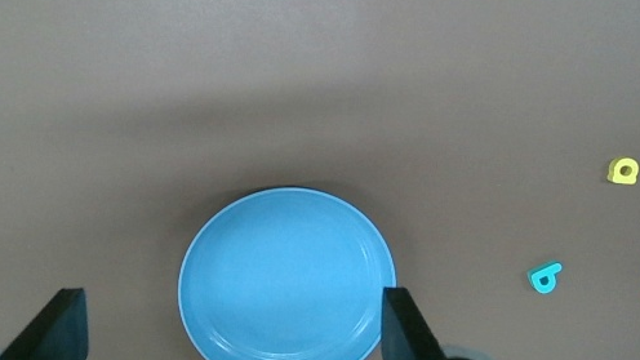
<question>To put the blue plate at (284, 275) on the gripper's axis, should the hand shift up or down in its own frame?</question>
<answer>down</answer>
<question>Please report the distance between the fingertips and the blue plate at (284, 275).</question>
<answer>approximately 31.9 centimetres</answer>
